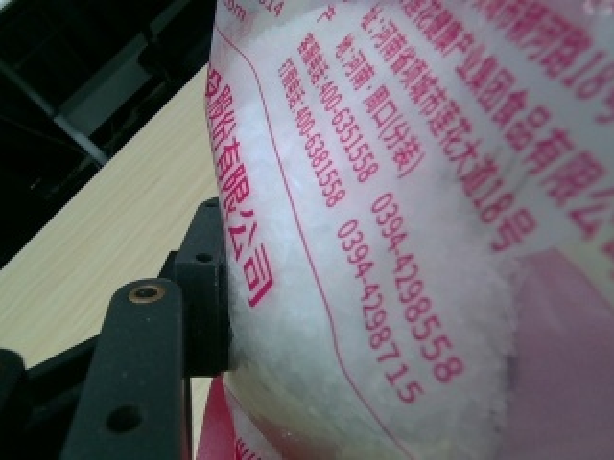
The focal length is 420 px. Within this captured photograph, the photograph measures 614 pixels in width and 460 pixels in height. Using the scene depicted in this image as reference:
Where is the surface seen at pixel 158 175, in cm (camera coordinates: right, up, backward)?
(-14.6, 5.4, -40.0)

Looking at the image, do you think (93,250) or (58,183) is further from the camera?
(58,183)

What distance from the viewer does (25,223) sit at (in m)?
1.54

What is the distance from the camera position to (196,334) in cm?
6.5

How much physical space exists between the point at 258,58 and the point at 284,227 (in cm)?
3.2

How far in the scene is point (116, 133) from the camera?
5.414 feet

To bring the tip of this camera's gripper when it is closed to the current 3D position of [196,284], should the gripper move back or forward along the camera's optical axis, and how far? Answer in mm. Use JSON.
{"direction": "back", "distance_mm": 49}

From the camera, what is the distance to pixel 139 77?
1.55 metres

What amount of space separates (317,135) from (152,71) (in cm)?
138.9

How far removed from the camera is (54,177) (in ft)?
5.32

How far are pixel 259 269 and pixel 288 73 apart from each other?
3.2cm

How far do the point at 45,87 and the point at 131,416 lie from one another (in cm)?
177.1

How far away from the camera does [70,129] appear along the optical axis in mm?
1468

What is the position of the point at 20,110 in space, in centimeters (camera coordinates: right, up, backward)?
(-103.8, 43.5, -143.3)

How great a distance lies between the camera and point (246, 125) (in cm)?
7.0

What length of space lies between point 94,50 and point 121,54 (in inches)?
4.72

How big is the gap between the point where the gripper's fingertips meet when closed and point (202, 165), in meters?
0.29

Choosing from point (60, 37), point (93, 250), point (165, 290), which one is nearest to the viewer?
point (165, 290)

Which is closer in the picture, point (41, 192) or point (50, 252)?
point (50, 252)

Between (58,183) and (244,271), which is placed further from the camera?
(58,183)

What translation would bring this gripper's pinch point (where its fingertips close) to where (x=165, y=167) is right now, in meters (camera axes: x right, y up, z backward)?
(-0.142, 0.064, -0.291)

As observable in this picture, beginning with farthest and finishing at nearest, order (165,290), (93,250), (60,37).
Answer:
(60,37), (93,250), (165,290)

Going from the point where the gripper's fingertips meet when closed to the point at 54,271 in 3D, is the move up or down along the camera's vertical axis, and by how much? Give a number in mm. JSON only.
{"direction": "down", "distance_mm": 37}

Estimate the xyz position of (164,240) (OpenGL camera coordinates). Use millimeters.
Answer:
(-118, -9, -336)

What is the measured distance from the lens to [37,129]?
149.1cm

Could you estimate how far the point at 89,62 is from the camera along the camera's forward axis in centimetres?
156.8

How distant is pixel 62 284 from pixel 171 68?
100.0cm
